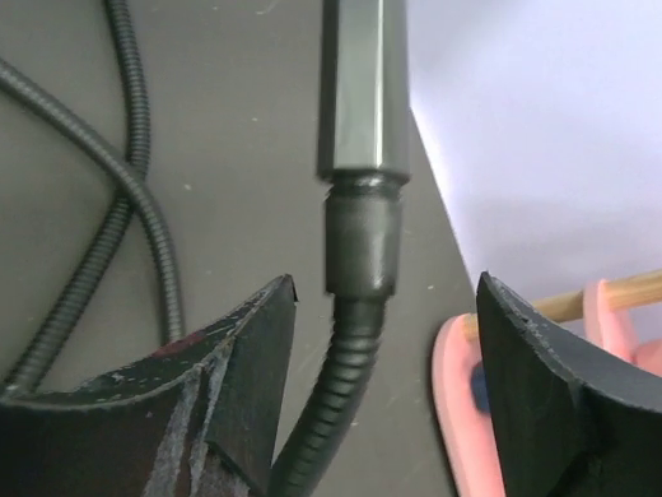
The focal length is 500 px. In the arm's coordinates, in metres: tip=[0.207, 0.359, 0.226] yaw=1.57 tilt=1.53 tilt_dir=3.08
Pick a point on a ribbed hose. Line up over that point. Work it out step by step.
Ribbed hose: pixel (36, 361)
Where the gripper would land: (44, 398)
Offset right in the image: about -0.015 m
Offset up in the image: about 0.011 m
Image right, in the arm's axes = (cos(yaw), sin(yaw)) = (cos(1.57), sin(1.57)) = (0.001, 1.000)
Image up, in the arm's axes = (-sin(yaw), cos(yaw)) = (-1.000, 0.001)
Move = offset right * image right + offset up * image up = -0.015 * (0.001, 1.000) + 0.011 * (-1.000, 0.001) = (-0.011, -0.015) m
Target = tip + move = (0.207, 0.359) + (-0.011, -0.015) = (0.196, 0.344) m
Length of the move = sqrt((-0.011)^2 + (-0.015)^2) = 0.019 m
Lined up already (within 0.02 m)? 0.019 < 0.02, so yes
